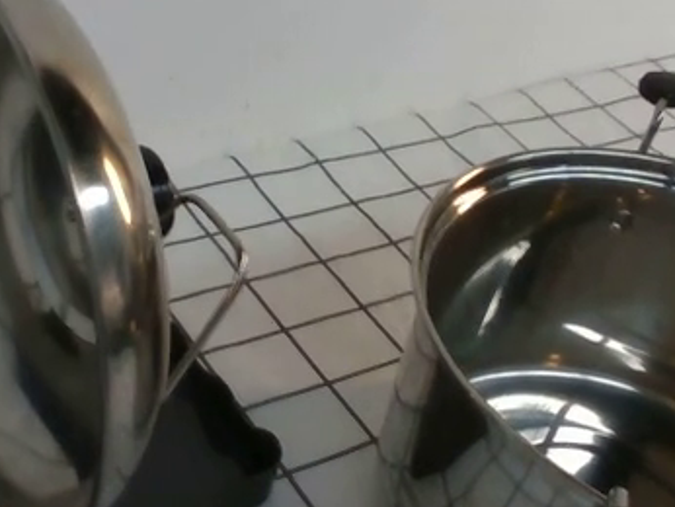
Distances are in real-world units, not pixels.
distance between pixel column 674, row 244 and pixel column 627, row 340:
5 centimetres
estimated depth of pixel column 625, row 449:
54 centimetres
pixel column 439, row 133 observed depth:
78 centimetres
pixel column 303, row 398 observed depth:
56 centimetres
